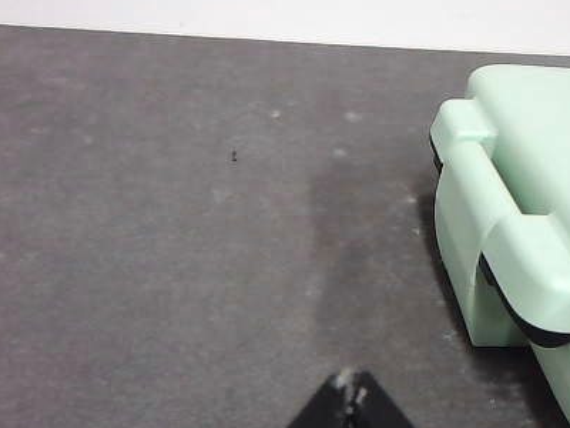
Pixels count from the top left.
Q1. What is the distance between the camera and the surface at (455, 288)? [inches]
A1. Around 12.2 inches

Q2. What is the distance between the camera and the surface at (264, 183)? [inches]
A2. Around 16.6 inches

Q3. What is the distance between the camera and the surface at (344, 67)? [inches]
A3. Around 24.6 inches

